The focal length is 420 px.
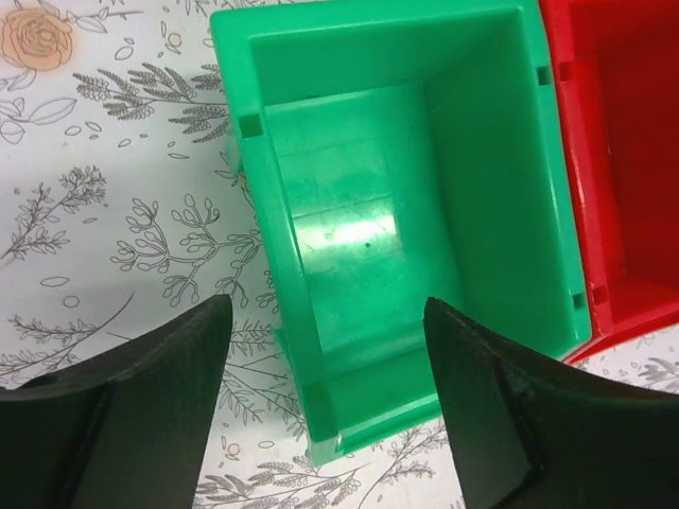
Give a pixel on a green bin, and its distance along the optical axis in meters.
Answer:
(350,212), 0.218 meters

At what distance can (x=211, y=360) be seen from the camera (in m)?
0.13

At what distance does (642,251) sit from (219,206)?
0.25 m

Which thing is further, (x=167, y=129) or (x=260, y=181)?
(x=167, y=129)

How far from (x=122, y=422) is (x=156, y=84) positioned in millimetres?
166

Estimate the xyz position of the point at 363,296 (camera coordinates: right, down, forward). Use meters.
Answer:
(0.017, 0.020, 0.223)

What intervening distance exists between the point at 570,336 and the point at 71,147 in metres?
0.23

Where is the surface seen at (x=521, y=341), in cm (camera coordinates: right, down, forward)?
(9.0, 4.0, 19.6)

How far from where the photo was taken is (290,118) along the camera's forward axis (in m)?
0.21

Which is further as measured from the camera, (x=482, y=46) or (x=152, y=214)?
(x=152, y=214)

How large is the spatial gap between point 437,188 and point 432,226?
0.02 m

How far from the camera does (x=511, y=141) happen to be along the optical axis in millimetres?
169

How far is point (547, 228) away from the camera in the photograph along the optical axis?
6.41 inches

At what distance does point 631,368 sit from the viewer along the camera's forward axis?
11.04 inches

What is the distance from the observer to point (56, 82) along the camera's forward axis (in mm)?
180

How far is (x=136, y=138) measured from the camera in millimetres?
190

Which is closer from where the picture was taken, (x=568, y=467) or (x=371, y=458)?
(x=568, y=467)

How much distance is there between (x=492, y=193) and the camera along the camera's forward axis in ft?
0.62
